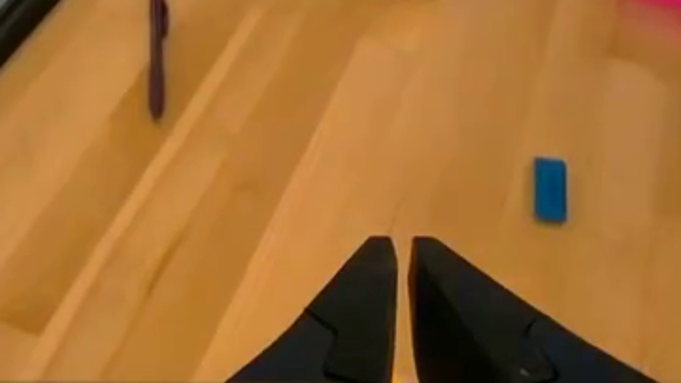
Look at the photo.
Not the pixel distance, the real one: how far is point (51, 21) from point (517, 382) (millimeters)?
506 mm

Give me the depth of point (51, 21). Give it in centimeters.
47.6 cm

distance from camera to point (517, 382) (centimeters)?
6.1 cm

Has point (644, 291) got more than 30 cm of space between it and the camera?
Yes

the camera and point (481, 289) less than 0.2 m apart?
Yes

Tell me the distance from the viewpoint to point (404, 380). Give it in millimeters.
351 mm

